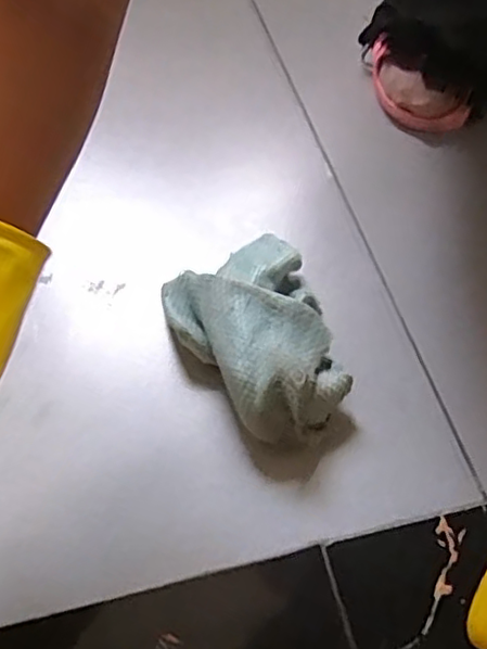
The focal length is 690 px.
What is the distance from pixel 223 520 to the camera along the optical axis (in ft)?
1.19

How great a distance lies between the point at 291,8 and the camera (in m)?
0.67

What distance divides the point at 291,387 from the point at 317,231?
172 mm

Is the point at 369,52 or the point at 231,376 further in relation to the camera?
the point at 369,52

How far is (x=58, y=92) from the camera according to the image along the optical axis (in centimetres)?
28.4

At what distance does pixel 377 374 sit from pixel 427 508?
0.09 meters

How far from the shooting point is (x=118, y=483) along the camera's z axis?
0.38m

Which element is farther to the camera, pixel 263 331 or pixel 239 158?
pixel 239 158

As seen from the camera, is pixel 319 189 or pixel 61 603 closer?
pixel 61 603

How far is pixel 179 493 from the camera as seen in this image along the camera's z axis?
371 mm

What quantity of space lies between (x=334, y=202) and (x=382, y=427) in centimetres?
19.4

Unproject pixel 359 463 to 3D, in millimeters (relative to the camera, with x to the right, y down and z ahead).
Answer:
(65, 78, 380)

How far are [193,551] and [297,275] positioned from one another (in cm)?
19.3

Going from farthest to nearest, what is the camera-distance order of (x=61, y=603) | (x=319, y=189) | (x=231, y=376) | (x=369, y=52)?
(x=369, y=52) → (x=319, y=189) → (x=231, y=376) → (x=61, y=603)

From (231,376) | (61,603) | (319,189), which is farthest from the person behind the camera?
(319,189)

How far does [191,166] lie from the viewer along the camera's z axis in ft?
1.75

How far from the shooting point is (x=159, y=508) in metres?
0.37

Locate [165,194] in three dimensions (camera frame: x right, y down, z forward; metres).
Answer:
(-0.058, -0.097, 0.519)

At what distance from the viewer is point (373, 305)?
0.45 m

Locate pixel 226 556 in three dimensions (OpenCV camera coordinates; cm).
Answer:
(-0.9, 11.8, 35.1)

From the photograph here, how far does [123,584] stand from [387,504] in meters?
0.14

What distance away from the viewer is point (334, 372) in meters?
0.39

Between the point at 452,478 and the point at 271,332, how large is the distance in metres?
0.13
